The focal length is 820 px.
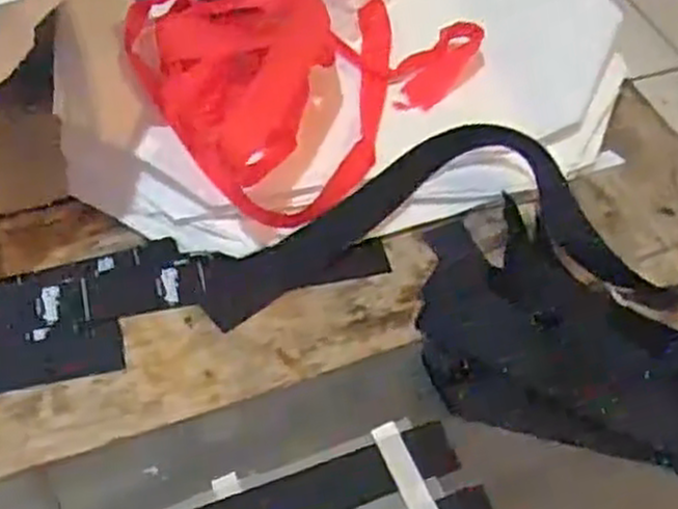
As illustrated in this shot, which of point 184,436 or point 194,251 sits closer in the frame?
point 184,436

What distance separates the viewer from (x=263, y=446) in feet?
1.27

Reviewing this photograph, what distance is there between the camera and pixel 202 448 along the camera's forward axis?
15.03 inches

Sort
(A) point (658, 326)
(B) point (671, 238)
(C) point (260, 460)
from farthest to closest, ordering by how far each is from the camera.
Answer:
(B) point (671, 238)
(A) point (658, 326)
(C) point (260, 460)

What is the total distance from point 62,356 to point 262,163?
0.15 m

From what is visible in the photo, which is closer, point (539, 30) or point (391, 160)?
point (391, 160)

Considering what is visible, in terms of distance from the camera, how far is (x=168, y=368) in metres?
0.41

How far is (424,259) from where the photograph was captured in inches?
18.25

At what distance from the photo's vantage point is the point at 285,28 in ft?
1.52

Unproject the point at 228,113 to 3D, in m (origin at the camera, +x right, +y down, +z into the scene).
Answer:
(-0.060, -0.076, 0.440)

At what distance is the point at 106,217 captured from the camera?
17.89 inches

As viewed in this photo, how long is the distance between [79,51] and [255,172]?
0.14 m

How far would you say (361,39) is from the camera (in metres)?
0.53

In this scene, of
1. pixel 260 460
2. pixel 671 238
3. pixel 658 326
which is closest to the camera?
pixel 260 460

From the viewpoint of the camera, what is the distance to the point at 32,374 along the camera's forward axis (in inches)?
15.63

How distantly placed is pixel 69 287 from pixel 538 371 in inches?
9.79

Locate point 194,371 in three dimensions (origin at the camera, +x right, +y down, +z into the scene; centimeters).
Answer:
(-7.3, 5.9, 40.6)

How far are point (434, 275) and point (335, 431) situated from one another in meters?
0.11

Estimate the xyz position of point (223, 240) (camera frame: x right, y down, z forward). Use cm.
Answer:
(-6.4, -0.8, 44.8)

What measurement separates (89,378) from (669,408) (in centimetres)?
28.6

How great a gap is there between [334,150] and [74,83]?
0.16m

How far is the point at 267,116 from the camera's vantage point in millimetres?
455
